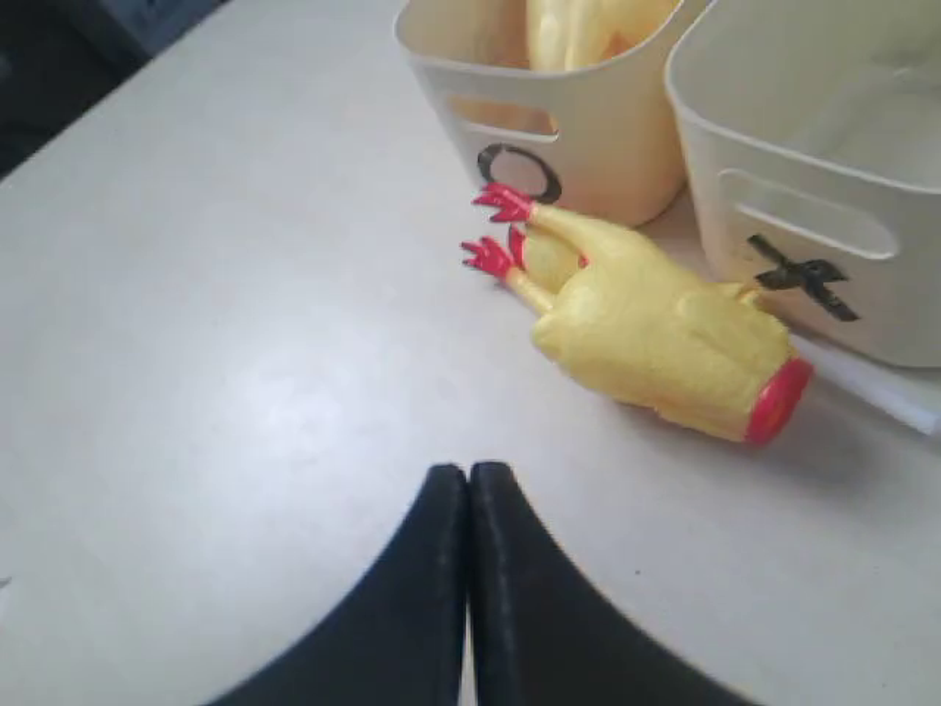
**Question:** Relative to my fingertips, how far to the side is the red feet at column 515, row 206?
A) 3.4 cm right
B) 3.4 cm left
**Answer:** A)

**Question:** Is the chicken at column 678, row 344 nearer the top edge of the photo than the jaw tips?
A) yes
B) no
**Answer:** A)

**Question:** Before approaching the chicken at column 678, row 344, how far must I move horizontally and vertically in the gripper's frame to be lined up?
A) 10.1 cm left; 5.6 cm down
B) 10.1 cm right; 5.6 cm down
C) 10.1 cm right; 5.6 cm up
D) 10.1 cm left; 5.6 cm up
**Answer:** B)

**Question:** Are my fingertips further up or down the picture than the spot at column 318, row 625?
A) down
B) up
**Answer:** B)

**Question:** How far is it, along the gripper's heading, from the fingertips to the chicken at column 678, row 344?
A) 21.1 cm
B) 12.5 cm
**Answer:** A)

